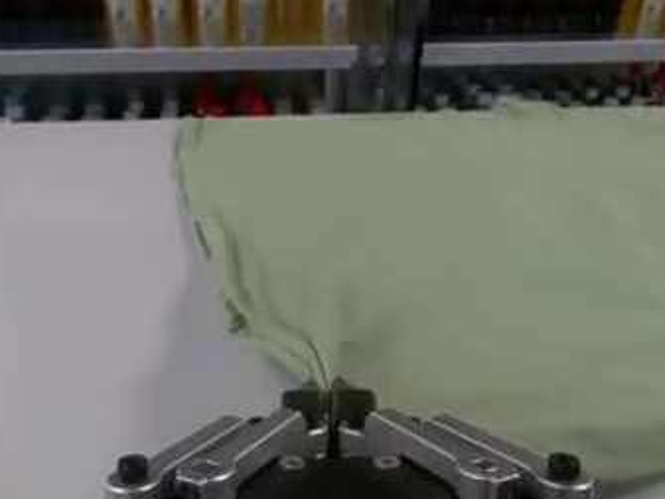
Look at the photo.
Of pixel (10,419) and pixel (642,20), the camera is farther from pixel (642,20).
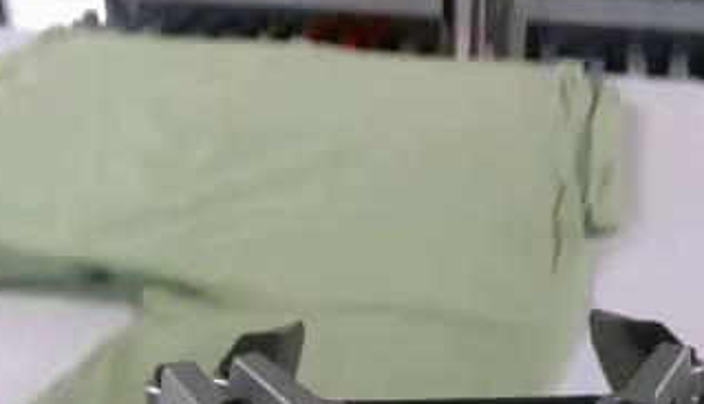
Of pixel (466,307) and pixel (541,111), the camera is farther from pixel (541,111).
